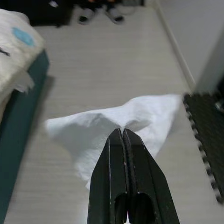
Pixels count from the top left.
depth of the crumpled white tissue at (111, 126)
Answer in millimetres.
About 119 millimetres
Along the viewing direction, how far away is the surface at (206, 92), in millimetres?
About 1038 millimetres
is the surface at (28, 128) more distant from the lens than the surface at (155, 142)
True or false?
True
Let me know whether the surface at (213, 58) is farther from the camera than 500 millimetres. True or false?
True
If I drew a straight line from the surface at (155, 142) to the crumpled white tissue at (111, 126), how long would it be, in millimetres?
About 33 millimetres
How far off is the surface at (192, 126) from whoever took this picture, in millimetres?
About 921 millimetres
